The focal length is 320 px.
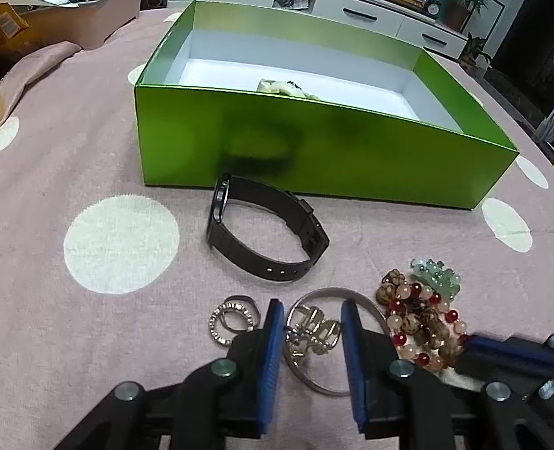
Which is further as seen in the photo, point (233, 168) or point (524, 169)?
point (524, 169)

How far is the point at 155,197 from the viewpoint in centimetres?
19.4

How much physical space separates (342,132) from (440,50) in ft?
7.69

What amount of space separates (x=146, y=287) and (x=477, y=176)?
24.6 cm

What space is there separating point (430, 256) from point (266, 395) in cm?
17.6

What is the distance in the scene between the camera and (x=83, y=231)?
167mm

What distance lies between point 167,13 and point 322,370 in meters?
0.54

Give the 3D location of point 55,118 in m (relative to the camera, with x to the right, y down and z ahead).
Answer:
(-0.199, -0.093, 0.223)

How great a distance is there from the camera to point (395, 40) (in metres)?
0.31

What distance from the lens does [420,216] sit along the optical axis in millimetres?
233

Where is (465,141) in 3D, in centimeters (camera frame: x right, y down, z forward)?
(12.7, -5.8, 18.5)

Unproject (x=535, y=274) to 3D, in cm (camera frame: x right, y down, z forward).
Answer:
(23.5, 4.7, 22.0)

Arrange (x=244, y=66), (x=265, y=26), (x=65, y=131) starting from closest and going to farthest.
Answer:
(x=65, y=131), (x=265, y=26), (x=244, y=66)

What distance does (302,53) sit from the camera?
0.32m

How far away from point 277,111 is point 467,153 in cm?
13.9

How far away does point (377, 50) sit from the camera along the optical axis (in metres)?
0.32

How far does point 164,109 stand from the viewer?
155 mm

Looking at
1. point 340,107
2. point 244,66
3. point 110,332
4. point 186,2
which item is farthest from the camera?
point 186,2

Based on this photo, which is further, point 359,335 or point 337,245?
point 337,245

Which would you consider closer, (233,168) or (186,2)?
(233,168)

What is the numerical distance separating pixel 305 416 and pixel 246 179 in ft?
0.44

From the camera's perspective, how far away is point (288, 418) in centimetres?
12.9

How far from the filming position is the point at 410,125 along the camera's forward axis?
0.17 metres
